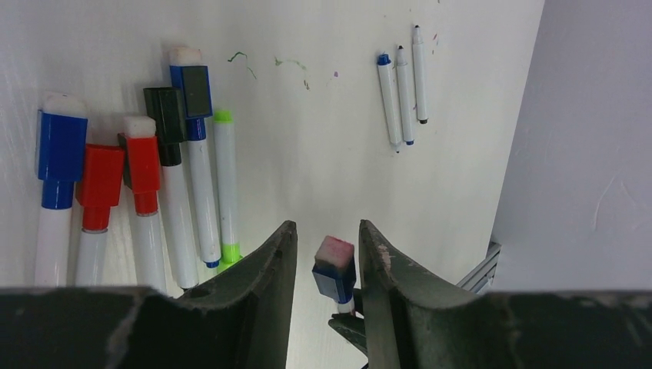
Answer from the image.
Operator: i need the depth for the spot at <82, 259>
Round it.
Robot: Roughly 13 cm from the viewpoint.
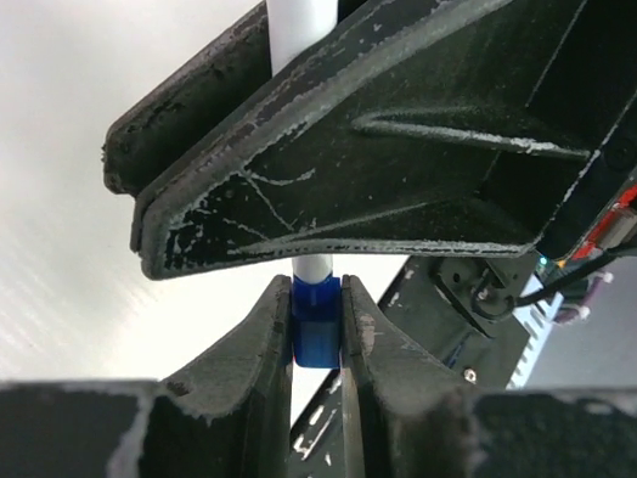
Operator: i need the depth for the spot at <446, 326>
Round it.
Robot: Roughly 34 cm from the viewpoint.
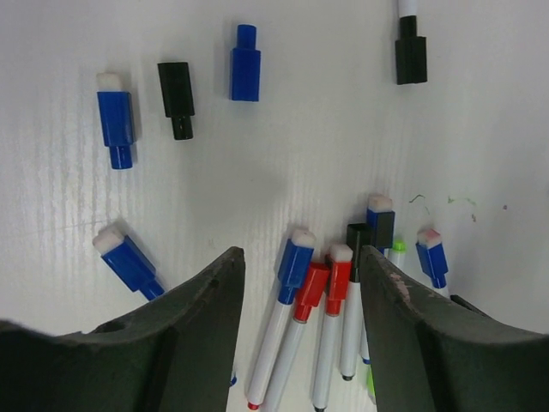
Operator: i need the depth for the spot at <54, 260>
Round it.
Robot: Roughly 18 cm from the viewpoint.
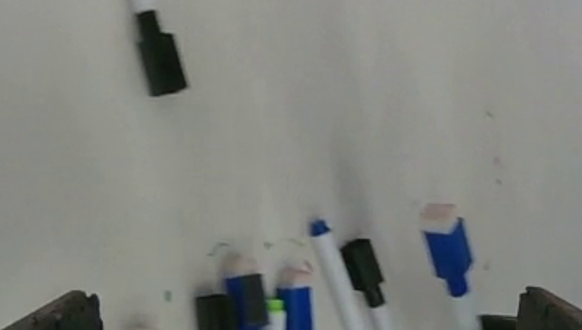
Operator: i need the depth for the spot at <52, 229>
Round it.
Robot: Roughly 27 cm from the viewpoint.
